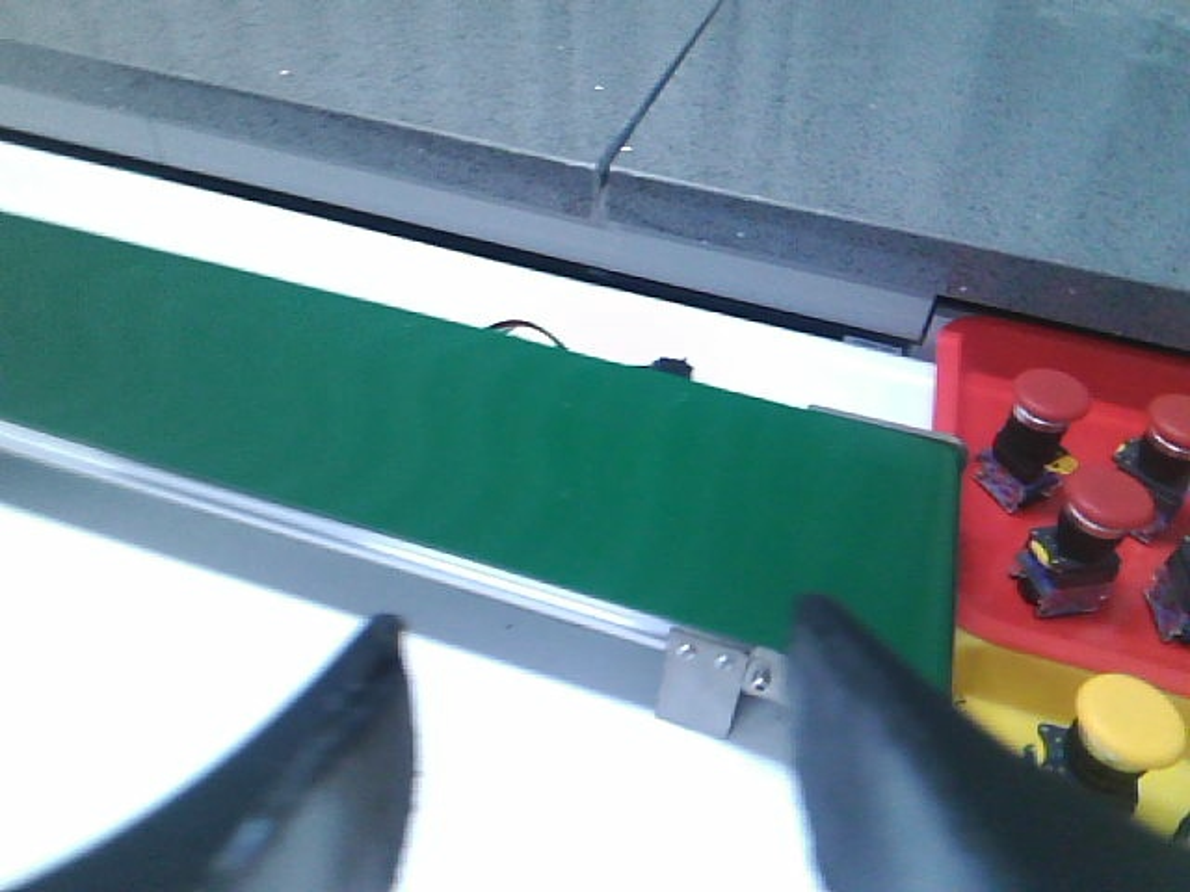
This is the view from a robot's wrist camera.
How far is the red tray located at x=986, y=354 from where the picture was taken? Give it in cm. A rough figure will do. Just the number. 59
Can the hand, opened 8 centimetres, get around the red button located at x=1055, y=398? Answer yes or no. yes
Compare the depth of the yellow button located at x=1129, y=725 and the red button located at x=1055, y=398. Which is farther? red button
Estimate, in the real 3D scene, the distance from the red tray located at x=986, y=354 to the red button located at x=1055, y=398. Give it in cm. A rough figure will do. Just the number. 13
